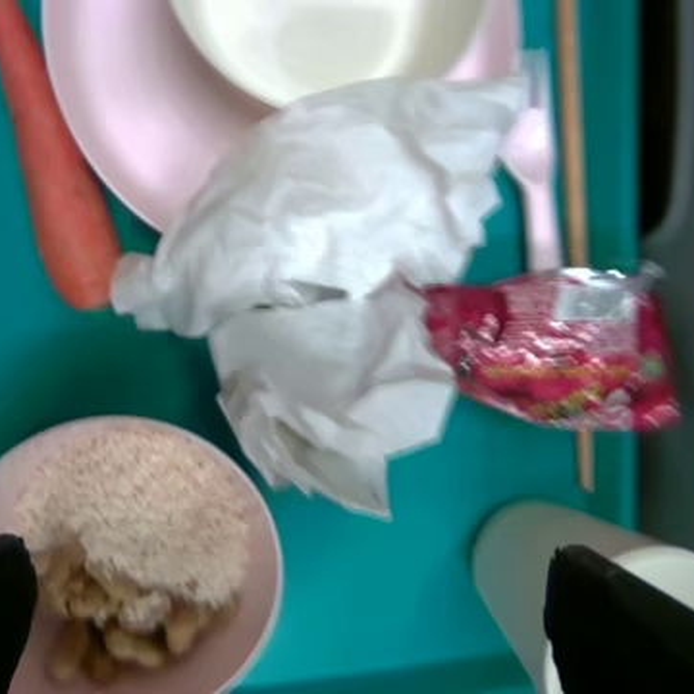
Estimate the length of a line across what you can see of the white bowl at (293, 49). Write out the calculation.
True size: about 9.8 cm
Opposite edges: (203, 53), (461, 53)
Apparent size = 461 - 203 = 258 px
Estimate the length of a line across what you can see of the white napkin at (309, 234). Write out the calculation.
True size: about 12.7 cm
Opposite edges: (252, 460), (347, 88)
Apparent size = sqrt((347 - 252)^2 + (460 - 88)^2) = 384 px
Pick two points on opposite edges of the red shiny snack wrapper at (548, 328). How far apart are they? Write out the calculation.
True size: about 6.5 cm
Opposite edges: (541, 274), (561, 427)
Apparent size = sqrt((561 - 541)^2 + (427 - 274)^2) = 154 px
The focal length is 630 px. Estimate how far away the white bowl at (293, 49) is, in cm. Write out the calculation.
Depth = focal length * true size / apparent size = 630 * 9.8 / 258 = 23.9 cm
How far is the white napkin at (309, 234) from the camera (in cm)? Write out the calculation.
Depth = focal length * true size / apparent size = 630 * 12.7 / 384 = 20.8 cm
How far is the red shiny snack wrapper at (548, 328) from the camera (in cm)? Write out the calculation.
Depth = focal length * true size / apparent size = 630 * 6.5 / 154 = 26.6 cm
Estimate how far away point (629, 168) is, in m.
0.273
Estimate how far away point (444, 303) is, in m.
0.243
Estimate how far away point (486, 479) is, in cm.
29.1
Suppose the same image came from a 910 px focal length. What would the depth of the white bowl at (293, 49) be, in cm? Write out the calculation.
Depth = focal length * true size / apparent size = 910 * 9.8 / 258 = 34.6 cm
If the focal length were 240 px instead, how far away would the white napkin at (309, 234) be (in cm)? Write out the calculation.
Depth = focal length * true size / apparent size = 240 * 12.7 / 384 = 7.9 cm
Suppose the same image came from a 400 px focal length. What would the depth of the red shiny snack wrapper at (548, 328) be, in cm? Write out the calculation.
Depth = focal length * true size / apparent size = 400 * 6.5 / 154 = 16.9 cm
